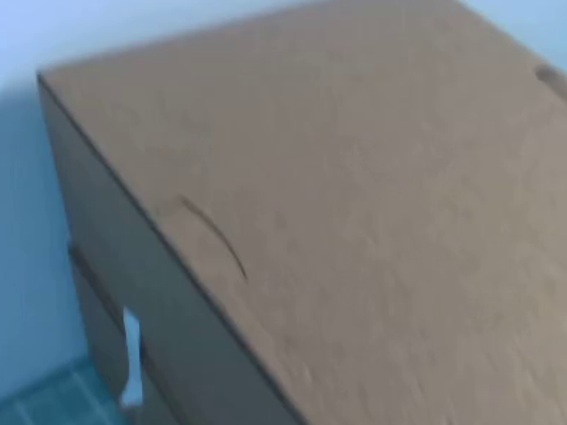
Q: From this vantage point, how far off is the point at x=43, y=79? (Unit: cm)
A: 51.9cm
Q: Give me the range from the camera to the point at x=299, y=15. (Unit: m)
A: 0.594m
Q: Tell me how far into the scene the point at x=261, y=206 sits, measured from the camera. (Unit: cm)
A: 45.5cm
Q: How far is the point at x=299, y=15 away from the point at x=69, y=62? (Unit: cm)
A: 15.5cm
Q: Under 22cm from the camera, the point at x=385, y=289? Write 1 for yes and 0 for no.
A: 0
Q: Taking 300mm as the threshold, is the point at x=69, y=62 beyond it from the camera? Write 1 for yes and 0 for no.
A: 1
